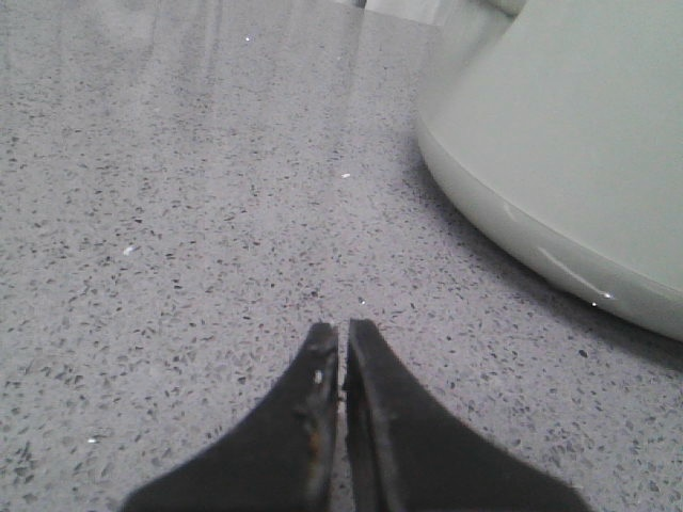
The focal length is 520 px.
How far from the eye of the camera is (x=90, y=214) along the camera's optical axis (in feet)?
0.673

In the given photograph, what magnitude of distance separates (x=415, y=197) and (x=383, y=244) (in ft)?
0.171

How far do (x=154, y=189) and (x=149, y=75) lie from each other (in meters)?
0.129

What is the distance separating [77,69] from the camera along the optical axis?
1.004 feet

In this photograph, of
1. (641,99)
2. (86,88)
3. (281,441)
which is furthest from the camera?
(86,88)

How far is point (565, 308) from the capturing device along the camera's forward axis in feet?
0.736

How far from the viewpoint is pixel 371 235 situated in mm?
237

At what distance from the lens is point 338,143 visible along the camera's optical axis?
1.004 ft

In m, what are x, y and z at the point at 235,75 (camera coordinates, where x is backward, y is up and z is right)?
(-0.358, 0.108, -0.072)

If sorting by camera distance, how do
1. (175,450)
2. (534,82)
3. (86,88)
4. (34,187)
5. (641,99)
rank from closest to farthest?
(175,450)
(641,99)
(534,82)
(34,187)
(86,88)

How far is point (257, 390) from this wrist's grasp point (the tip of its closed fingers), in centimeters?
5.1

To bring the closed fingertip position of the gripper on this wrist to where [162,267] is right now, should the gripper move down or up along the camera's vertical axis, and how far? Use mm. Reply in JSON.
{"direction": "up", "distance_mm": 21}

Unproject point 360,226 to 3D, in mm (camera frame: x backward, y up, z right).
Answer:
(-241, 4, 8)

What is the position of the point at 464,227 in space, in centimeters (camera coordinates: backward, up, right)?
(-26.0, 0.3, 6.1)

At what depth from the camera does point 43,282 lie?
0.174 meters

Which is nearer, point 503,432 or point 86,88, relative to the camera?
point 503,432

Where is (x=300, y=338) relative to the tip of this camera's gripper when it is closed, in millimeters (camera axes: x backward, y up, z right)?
(-62, -2, -14)

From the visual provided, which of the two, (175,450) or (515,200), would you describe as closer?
(175,450)

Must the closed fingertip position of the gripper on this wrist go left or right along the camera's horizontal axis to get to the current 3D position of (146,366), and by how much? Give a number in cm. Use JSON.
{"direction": "left", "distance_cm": 5.7}

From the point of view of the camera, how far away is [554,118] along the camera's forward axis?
0.184m

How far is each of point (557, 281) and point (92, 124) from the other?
224 mm

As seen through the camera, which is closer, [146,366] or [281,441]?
[281,441]

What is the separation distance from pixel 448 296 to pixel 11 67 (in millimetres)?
264

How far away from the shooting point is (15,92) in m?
0.267

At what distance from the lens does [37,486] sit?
4.88 inches

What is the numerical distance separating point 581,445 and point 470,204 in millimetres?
98
